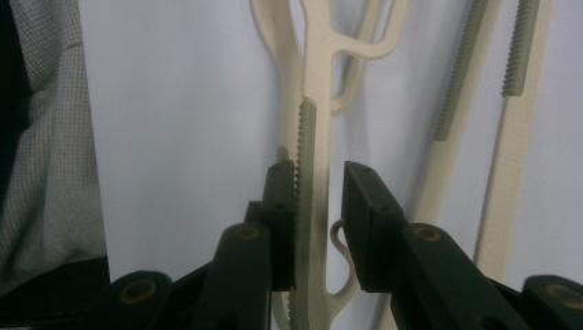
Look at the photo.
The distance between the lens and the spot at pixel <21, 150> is 20 centimetres.
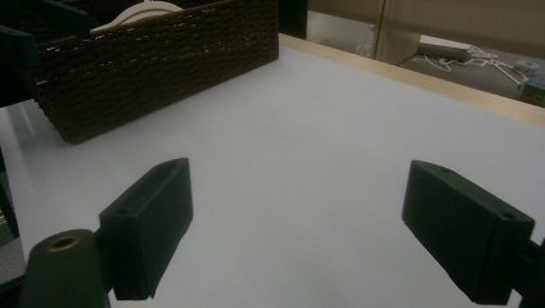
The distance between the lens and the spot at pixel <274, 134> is 35 centimetres.
